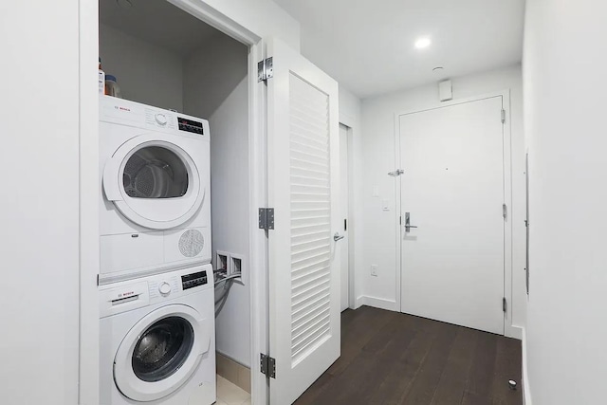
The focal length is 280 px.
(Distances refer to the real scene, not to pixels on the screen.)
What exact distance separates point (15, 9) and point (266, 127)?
0.99 m

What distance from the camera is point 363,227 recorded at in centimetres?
331

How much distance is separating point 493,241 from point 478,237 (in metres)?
0.12

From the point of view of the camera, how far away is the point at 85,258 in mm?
920

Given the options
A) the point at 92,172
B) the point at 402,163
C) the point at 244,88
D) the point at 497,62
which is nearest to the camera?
the point at 92,172

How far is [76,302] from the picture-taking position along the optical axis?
903mm

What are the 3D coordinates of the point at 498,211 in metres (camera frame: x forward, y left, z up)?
(2.53, -1.78, -0.08)

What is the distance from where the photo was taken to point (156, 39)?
2104 millimetres

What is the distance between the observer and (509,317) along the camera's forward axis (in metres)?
2.46

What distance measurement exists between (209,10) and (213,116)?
80 centimetres

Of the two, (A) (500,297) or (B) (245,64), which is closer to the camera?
(B) (245,64)

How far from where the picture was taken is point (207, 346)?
1.56 meters

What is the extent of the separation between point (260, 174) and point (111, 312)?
0.94m

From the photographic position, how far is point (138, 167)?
150 centimetres

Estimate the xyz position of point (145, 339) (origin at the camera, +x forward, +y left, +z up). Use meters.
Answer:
(1.46, 0.84, -0.72)

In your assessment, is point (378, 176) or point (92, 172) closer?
point (92, 172)

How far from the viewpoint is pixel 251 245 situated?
160 centimetres

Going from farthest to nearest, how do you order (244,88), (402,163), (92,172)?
(402,163) → (244,88) → (92,172)

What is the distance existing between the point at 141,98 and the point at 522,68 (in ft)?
10.0

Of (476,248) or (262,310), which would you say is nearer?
(262,310)

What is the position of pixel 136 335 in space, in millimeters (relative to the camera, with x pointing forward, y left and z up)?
(1263, 763, -605)

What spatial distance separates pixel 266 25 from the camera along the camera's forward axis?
161 cm

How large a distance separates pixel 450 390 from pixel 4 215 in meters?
2.38
